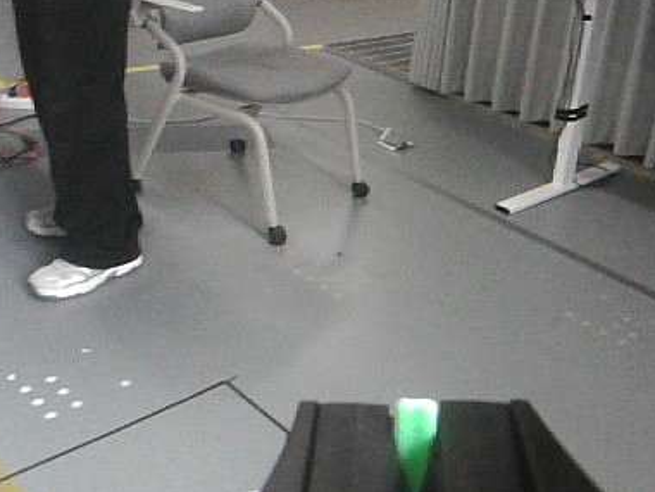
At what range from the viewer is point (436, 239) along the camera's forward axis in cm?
247.9

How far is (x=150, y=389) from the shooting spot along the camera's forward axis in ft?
5.911

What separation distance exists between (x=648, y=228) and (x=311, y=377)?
1.323m

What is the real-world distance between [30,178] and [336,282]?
1074 millimetres

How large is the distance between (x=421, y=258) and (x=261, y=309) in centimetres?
51.8

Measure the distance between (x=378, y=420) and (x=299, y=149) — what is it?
2.980 metres

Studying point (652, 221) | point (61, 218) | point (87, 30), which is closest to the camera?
point (87, 30)

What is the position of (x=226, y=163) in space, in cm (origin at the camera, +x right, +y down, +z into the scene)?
(-33.7, -27.9, 291.3)

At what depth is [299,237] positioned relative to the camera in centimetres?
244.9

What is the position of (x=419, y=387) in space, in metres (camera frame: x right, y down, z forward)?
(0.198, 0.306, 1.834)

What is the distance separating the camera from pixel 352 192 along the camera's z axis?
2.716 metres

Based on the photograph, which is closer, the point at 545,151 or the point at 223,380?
the point at 223,380

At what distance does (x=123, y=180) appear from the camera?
80.74 inches

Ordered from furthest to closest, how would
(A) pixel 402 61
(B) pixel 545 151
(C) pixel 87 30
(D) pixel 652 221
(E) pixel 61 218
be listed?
(A) pixel 402 61 > (B) pixel 545 151 > (D) pixel 652 221 > (E) pixel 61 218 > (C) pixel 87 30

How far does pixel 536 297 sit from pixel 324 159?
41.41 inches

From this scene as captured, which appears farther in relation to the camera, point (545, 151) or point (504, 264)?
point (545, 151)

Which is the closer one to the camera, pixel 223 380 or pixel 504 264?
pixel 223 380

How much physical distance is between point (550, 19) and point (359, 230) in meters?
1.321

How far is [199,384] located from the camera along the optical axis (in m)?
1.825

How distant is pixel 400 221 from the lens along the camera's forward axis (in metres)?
2.573

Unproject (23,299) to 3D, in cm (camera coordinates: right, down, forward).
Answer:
(-70.7, 12.5, 209.3)

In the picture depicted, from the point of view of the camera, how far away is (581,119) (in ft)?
8.904

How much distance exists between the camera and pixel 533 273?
7.592 ft
